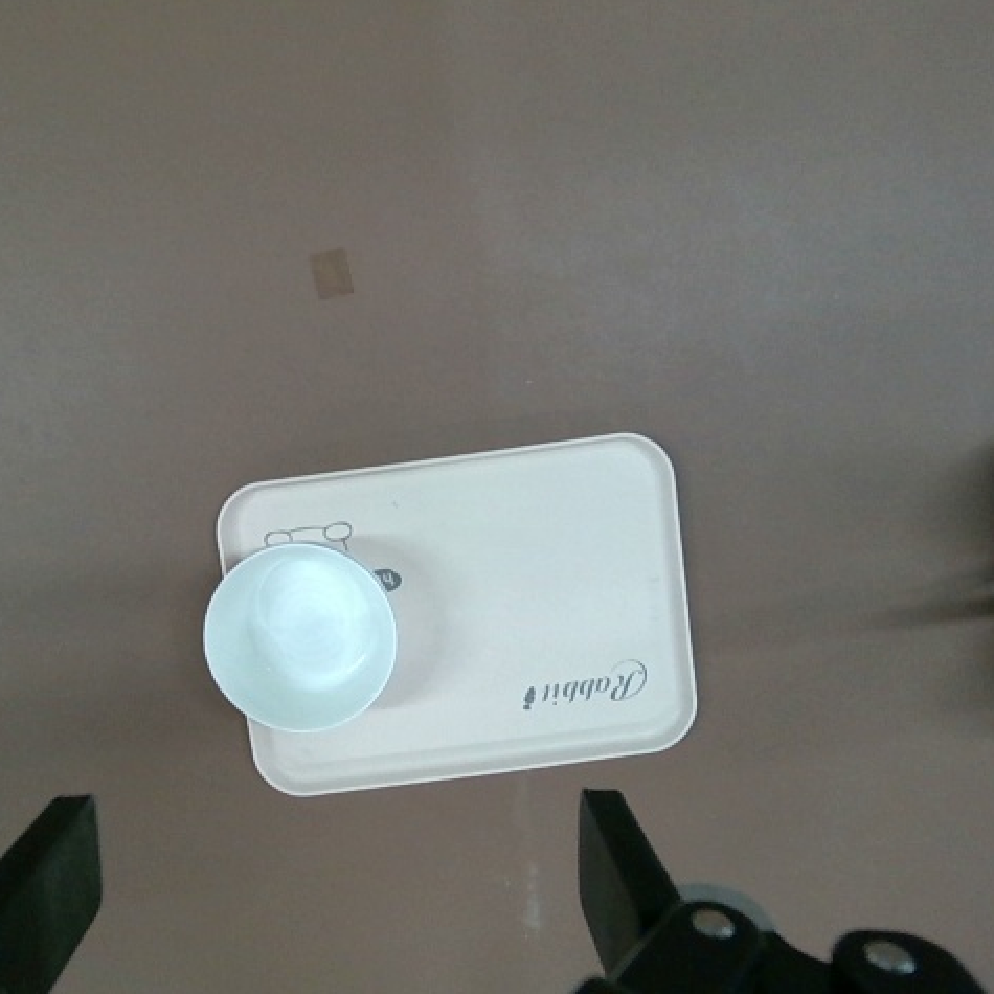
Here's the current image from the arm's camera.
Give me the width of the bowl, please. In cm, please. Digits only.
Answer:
11.9
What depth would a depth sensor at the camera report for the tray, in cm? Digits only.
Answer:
54.6
